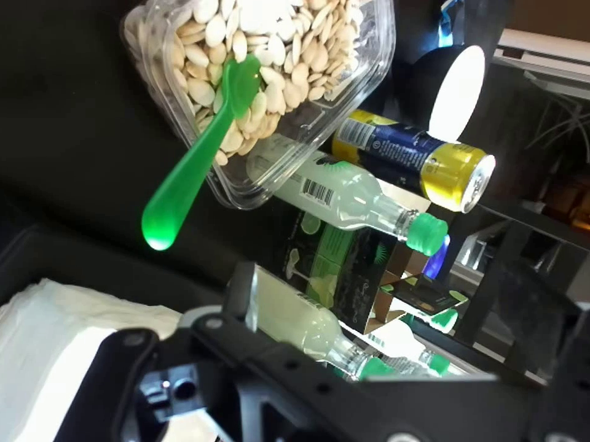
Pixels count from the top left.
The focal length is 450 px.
Weighing point (347, 77) against point (123, 75) for camera distance, the nearer is point (123, 75).
Point (324, 418) is at a depth of 3.0 inches.
Point (53, 183) sits 10.2 inches from the camera.
A string stretched from point (53, 183) to point (330, 112) would measure 7.5 inches.
As far as I can tell, point (176, 46) is 9.4 inches from the camera.
